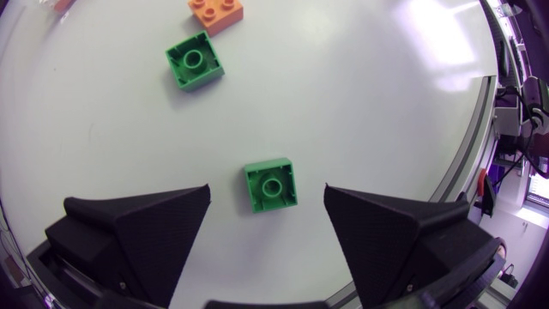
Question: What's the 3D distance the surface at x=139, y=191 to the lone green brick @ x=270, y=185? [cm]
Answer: 11.4 cm

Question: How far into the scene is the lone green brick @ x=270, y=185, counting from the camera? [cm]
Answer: 13.6 cm

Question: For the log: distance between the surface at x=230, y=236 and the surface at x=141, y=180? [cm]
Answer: 9.1 cm

